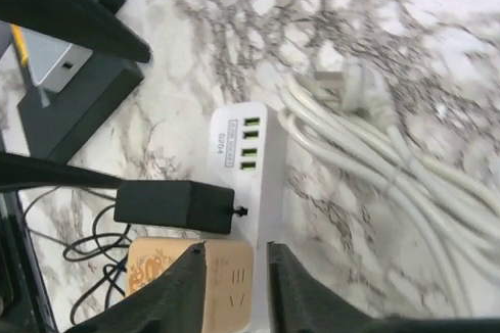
The black adapter is approximately 0.03 m in width.
The true length of the black adapter, not its pixel size, is 0.08 m.
The segment joining the white power strip at (247, 139) and the black adapter at (193, 205) has a length of 0.07 m.
